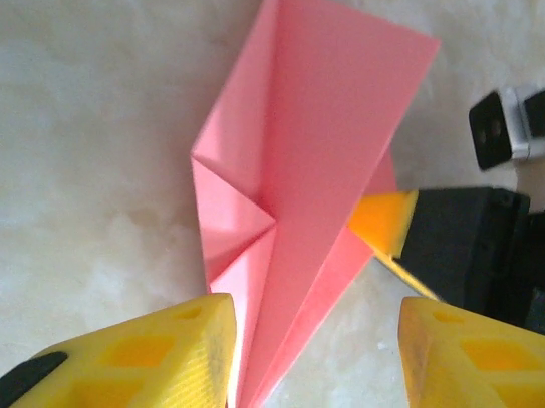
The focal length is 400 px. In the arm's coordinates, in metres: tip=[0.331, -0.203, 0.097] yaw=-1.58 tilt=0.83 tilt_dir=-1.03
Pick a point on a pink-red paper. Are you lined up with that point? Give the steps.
Pink-red paper: pixel (291, 147)
Where the gripper would land if lowered straight down: (174, 247)
Gap right in the image ≈ 0.043 m
Gap up in the image ≈ 0.039 m
Image right, in the arm's axes = (cos(yaw), sin(yaw)) = (cos(-1.58), sin(-1.58)) = (-0.009, -1.000)
Image up, in the arm's axes = (-sin(yaw), cos(yaw)) = (1.000, -0.009)
Move = gap right · image right + gap up · image up = 0.043 · (-0.009, -1.000) + 0.039 · (1.000, -0.009) = (0.039, -0.043) m
New position = tip + move = (0.331, -0.203) + (0.039, -0.043) = (0.370, -0.246) m
Length of the move = √(0.039² + (-0.043)²) = 0.058 m
Lined up (within 0.02 m)? 0.058 ≥ 0.02, so no
